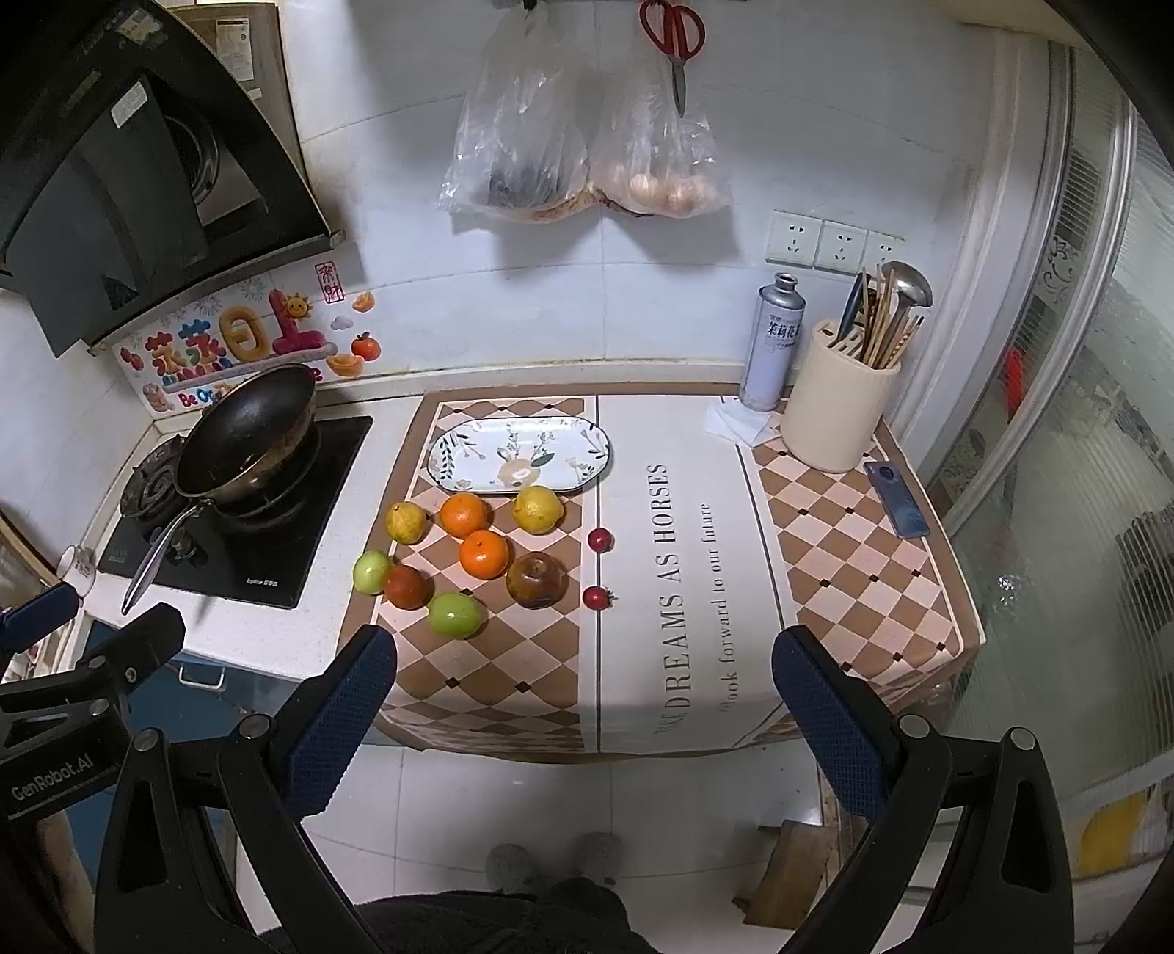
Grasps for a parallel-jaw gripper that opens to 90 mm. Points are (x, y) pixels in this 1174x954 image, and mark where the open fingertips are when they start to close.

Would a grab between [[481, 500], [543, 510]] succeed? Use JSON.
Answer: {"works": false, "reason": "finger_hits_object"}

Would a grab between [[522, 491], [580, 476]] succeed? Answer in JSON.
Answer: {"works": false, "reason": "misses"}

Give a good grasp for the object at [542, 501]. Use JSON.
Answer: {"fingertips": [[507, 520], [569, 508]]}

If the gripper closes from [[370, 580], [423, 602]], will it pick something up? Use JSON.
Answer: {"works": false, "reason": "finger_hits_object"}

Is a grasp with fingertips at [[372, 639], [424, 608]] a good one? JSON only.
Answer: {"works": false, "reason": "misses"}

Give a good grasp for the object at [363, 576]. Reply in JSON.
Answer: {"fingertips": [[381, 602], [405, 561]]}

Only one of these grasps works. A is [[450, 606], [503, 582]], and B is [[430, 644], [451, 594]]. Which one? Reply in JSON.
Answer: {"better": "B", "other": "finger_hits_object"}

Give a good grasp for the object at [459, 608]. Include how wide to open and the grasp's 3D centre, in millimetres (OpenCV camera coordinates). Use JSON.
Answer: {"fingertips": [[426, 631], [489, 608]], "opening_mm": 81, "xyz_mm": [-147, 142, 504]}

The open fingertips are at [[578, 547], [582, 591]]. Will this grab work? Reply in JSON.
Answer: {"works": false, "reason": "misses"}

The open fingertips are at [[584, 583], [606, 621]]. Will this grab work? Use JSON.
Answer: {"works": true}

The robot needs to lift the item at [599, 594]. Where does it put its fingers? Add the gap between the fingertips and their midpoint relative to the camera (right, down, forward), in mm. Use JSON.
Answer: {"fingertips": [[595, 581], [602, 622]], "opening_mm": 55, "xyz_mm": [18, 121, 526]}

